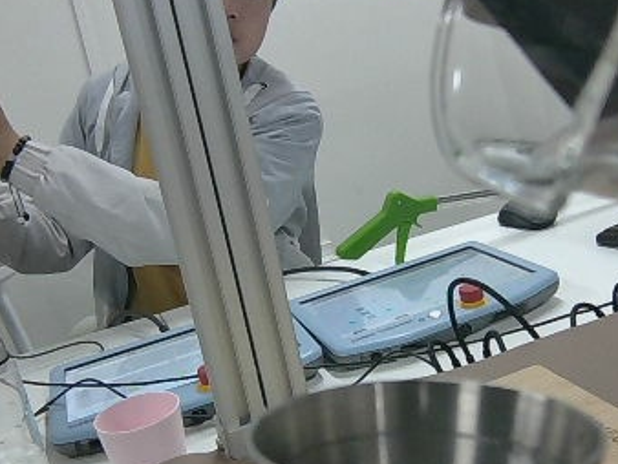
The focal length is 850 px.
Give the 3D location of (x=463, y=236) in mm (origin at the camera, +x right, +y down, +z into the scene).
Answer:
(245, 7, 1340)

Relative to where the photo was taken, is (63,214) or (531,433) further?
(63,214)

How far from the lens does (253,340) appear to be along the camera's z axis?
0.568 m

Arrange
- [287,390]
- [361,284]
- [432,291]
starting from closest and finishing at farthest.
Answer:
[287,390]
[432,291]
[361,284]

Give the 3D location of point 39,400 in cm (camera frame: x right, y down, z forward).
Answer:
(-32.3, 20.4, 103.0)

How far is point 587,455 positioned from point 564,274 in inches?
36.12

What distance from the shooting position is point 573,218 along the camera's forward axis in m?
1.329

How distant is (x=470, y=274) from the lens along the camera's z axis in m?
1.085

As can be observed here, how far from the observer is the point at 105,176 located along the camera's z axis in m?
1.164

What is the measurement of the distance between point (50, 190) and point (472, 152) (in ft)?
3.454

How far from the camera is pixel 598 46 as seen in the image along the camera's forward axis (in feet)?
0.447

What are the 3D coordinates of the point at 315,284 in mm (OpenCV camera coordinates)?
(9, 76, 1228)

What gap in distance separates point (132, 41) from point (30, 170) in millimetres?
672

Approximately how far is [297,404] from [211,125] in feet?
1.002

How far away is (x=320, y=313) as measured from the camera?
3.456 ft

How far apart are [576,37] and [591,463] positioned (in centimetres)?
11.6

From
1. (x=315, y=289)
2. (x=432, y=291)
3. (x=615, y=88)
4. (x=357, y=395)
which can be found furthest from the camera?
(x=315, y=289)

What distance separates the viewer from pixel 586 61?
13.9 cm

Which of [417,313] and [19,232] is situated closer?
[417,313]

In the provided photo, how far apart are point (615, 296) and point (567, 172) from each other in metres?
0.698

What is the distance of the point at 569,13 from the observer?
0.449 ft

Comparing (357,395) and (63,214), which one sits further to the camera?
(63,214)

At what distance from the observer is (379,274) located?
115.8 cm
